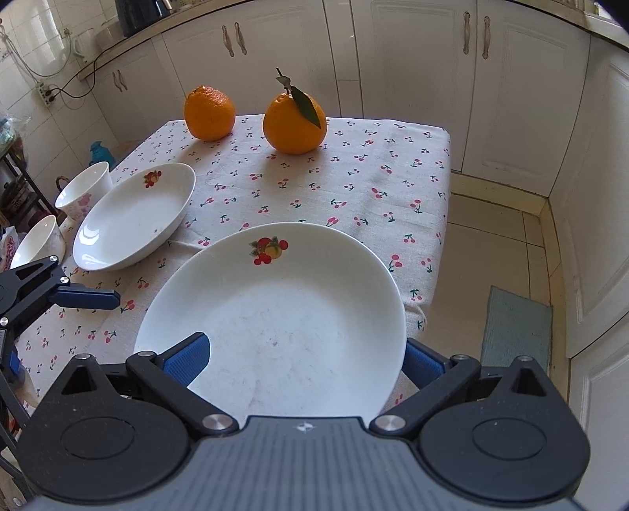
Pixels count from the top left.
Question: For the cherry-print tablecloth @ <354, 177> and the surface at <398, 431>, whose distance to the camera is larger? Answer in a sentence.
Answer: Of the cherry-print tablecloth @ <354, 177> and the surface at <398, 431>, the one sitting further away is the cherry-print tablecloth @ <354, 177>.

Question: Checking: how far is the surface at <503, 182> from my camera right now? Round it. Answer in a sentence.
Answer: The distance between the camera and the surface at <503, 182> comes out to 0.87 m.

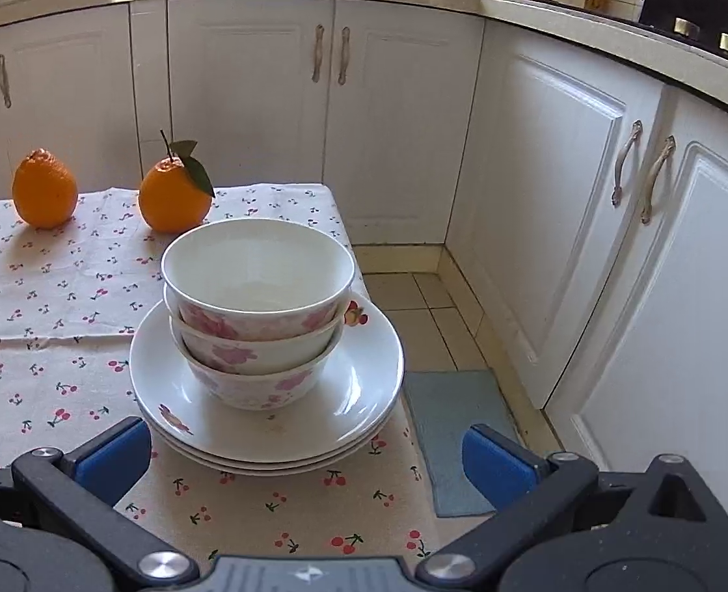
Question: For the surface at <29, 289> and the surface at <272, 252>, whose distance to the camera is larger? Answer in a sentence.
Answer: Of the surface at <29, 289> and the surface at <272, 252>, the one sitting further away is the surface at <29, 289>.

Question: Checking: how far is the plates @ <371, 381> from my camera right now? Round it. Answer in a sentence.
Answer: The distance between the camera and the plates @ <371, 381> comes out to 0.34 m.

